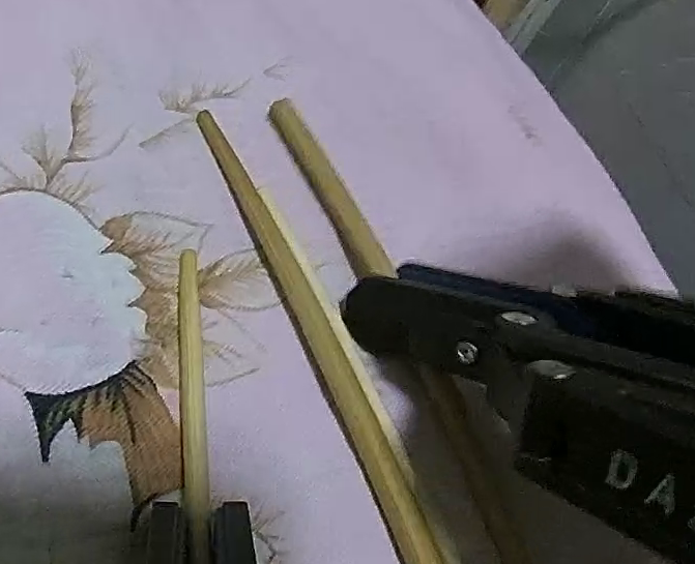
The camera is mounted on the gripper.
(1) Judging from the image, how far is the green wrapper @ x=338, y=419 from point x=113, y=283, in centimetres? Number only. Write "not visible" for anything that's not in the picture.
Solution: not visible
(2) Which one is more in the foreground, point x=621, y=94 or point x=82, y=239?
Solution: point x=82, y=239
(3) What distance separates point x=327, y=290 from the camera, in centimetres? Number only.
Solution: 16.1
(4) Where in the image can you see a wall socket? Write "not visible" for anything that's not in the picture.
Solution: not visible
